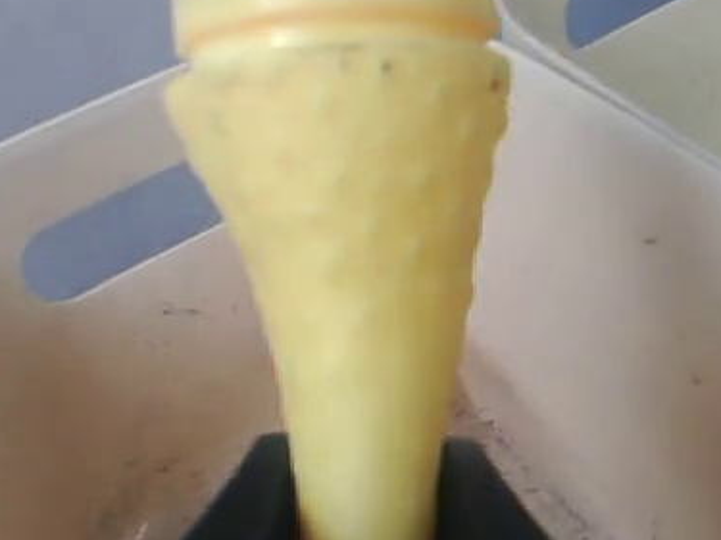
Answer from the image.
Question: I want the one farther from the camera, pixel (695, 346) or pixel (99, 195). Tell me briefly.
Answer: Pixel (99, 195), I'd say.

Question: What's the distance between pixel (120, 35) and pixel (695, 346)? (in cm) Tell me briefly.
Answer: approx 26.8 cm

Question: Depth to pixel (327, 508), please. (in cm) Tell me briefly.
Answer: The depth is 9.9 cm.

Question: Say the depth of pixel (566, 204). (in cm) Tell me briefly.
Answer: Close to 23.3 cm.

